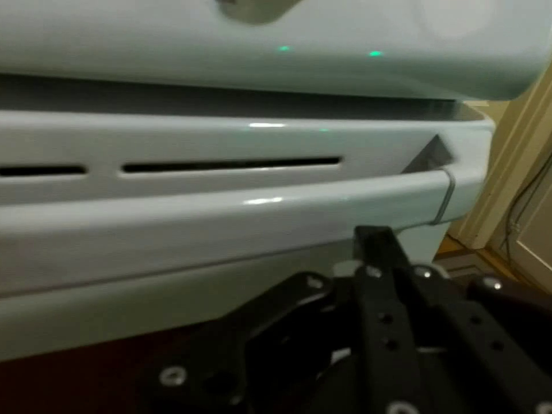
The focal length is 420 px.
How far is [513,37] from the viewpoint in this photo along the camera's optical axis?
20.6 cm

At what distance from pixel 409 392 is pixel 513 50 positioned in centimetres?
20.1

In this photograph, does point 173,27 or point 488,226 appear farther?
point 488,226

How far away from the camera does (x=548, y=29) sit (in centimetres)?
21.4

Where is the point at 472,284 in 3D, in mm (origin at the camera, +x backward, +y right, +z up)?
(-120, 57, -23)

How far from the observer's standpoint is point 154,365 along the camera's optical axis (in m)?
0.090

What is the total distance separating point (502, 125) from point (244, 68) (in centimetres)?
139.2

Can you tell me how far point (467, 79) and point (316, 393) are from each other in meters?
0.183

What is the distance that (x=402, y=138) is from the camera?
0.665 ft

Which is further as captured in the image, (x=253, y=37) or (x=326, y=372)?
(x=253, y=37)

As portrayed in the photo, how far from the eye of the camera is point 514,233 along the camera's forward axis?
1.460m

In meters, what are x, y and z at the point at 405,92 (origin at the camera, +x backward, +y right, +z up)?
(-0.209, 0.065, 0.057)

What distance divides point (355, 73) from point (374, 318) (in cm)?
12.3

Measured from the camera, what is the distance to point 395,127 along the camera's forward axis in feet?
0.651

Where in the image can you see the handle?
(199, 230)

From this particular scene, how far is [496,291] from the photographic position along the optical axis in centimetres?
11.3

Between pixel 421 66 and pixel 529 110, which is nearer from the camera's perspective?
pixel 421 66

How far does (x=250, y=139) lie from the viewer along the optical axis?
17.0cm
